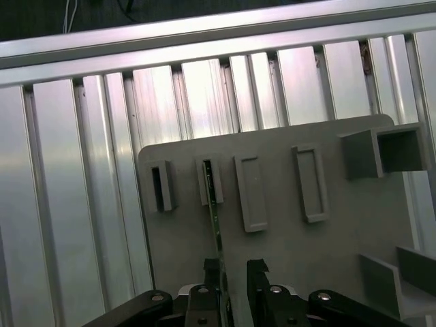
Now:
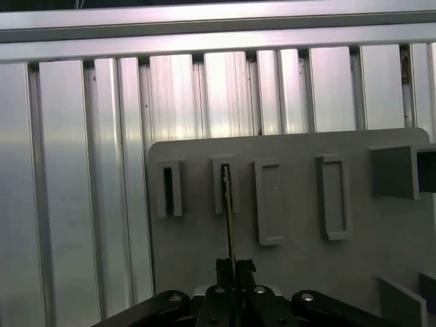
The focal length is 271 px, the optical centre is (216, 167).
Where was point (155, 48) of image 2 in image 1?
[137, 62]
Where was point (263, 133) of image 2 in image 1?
[242, 130]
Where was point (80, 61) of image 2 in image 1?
[70, 80]
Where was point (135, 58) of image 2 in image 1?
[120, 73]
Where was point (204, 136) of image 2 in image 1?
[188, 138]
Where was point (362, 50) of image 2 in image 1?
[325, 48]
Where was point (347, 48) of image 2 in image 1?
[311, 47]
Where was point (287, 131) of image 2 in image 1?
[263, 127]
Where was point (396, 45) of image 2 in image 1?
[356, 42]
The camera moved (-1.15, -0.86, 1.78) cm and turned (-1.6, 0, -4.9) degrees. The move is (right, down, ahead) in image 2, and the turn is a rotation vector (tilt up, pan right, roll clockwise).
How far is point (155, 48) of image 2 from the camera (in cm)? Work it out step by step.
Same point in image 1: (137, 62)
Lens distortion: small
Without the rotation = (137, 62) rotated by (1.6, 0, 4.9) degrees = (146, 47)
Disparity in x = 146 - 155 = -9 px, too small to triangulate
Depth by eye ~ 19.7 cm
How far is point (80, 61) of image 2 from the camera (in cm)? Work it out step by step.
Same point in image 1: (70, 80)
Lens distortion: small
Without the rotation = (70, 80) rotated by (1.6, 0, 4.9) degrees = (77, 59)
Disparity in x = 77 - 80 = -3 px, too small to triangulate
Depth by eye ~ 19.5 cm
